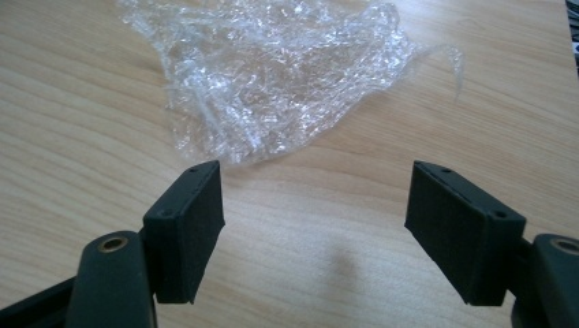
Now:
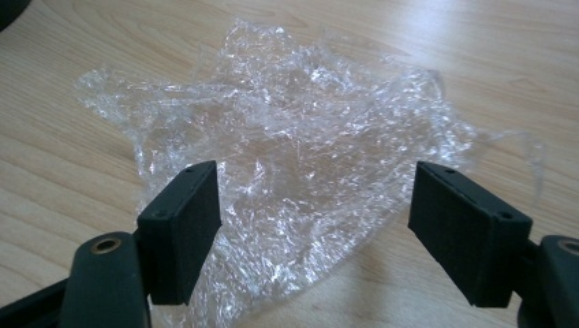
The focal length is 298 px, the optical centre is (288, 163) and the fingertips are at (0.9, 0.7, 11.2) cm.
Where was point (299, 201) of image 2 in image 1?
[285, 94]
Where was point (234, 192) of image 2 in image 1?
[238, 87]
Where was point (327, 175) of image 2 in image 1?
[306, 77]
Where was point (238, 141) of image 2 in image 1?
[239, 52]
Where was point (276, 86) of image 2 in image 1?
[268, 15]
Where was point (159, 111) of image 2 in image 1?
[179, 27]
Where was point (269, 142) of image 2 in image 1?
[263, 54]
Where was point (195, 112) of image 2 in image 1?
[207, 30]
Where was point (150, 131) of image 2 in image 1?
[173, 43]
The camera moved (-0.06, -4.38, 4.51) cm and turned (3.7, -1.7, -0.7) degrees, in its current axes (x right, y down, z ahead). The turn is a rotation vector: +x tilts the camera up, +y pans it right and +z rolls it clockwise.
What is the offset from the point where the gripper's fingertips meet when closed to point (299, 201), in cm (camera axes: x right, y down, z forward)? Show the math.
In image 1: (285, 94)
Lens distortion: small
With the camera's turn undone = (285, 94) rotated by (-3.7, 1.7, 0.7) degrees = (295, 114)
Disparity in y = 114 - 201 = -87 px
Pixels from centre = 114 - 163 = -49 px
Depth = (focal length * move down - pixels from centre * move ahead) / disparity = (298 * (-4.38) - (-49) * 4.51) / (-87) = (-1305.24 - (-220.99)) / (-87) = -1084.25 / (-87) = 12.5 cm
Right of the camera = (x - centre x) * depth / focal length = (299 - 288) * 12.5 / 298 = 0.5 cm
Down from the camera = (y - centre y) * depth / focal length = (201 - 163) * 12.5 / 298 = 1.6 cm
From the fingertips = (right, down, depth) - fingertips = (0.5, 1.6, 12.5) - (0.9, 0.7, 11.2) = (-0.4, 0.9, 1.3) cm
If I closed now, would that point be between the fingertips? maybe
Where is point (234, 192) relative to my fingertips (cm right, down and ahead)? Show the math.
In image 1: (238, 87)
Lens distortion: small
With the camera's turn undone = (238, 87) rotated by (-3.7, 1.7, 0.7) degrees = (248, 107)
Disparity in y = 107 - 192 = -85 px
Pixels from centre = 107 - 163 = -56 px
Depth = (focal length * move down - pixels from centre * move ahead) / disparity = (298 * (-4.38) - (-56) * 4.51) / (-85) = (-1305.24 - (-252.56)) / (-85) = -1052.68 / (-85) = 12.4 cm
Right of the camera = (x - centre x) * depth / focal length = (234 - 288) * 12.4 / 298 = -2.2 cm
Down from the camera = (y - centre y) * depth / focal length = (192 - 163) * 12.4 / 298 = 1.2 cm
From the fingertips = (right, down, depth) - fingertips = (-2.2, 1.2, 12.4) - (0.9, 0.7, 11.2) = (-3.1, 0.5, 1.2) cm
If I closed now, would that point be between the fingertips? maybe
